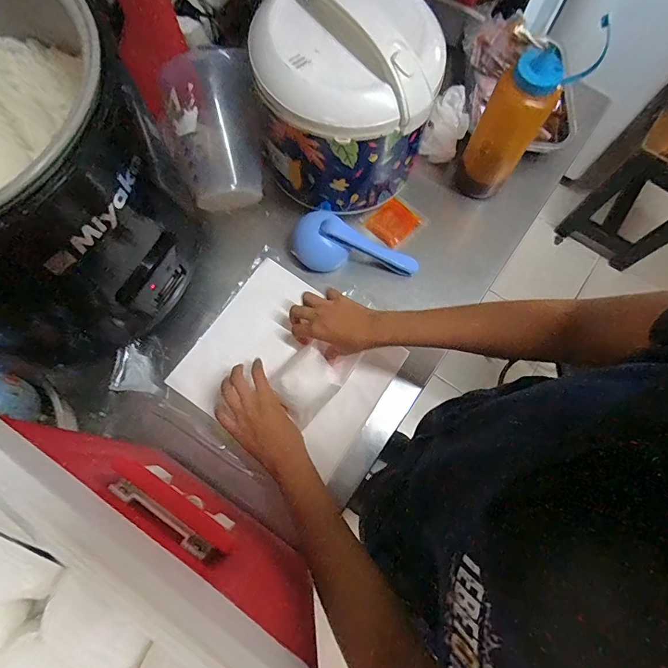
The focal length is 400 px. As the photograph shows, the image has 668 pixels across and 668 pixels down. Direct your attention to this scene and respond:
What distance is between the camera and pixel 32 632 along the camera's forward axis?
0.28 m

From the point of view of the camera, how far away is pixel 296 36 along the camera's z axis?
19.12 inches

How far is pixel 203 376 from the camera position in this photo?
1.944ft

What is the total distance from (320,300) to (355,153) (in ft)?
0.65

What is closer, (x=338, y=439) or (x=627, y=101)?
(x=338, y=439)

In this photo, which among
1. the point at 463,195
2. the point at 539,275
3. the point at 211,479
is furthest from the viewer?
the point at 539,275

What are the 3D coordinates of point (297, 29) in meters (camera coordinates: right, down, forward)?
(-0.044, -0.369, 0.490)

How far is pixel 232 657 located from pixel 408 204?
62.8 centimetres

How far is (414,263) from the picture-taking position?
64.3 cm

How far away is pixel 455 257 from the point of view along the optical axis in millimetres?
662

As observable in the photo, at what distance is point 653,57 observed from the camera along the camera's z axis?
119.4cm

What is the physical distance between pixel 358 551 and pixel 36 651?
0.27 m

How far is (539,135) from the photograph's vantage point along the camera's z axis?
67.7 cm

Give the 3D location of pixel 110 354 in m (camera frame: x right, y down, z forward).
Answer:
(-0.321, 0.030, 0.581)

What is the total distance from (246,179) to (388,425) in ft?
1.39

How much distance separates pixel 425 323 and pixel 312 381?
177 millimetres

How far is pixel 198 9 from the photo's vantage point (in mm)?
723

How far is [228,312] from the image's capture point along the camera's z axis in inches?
24.55

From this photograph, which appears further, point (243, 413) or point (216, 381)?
point (216, 381)

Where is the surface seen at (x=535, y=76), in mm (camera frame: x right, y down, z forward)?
(247, -316, 496)

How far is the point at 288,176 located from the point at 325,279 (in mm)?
164

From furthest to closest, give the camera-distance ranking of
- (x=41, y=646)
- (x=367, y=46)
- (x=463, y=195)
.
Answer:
(x=463, y=195) → (x=367, y=46) → (x=41, y=646)

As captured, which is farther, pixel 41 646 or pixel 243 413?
pixel 243 413
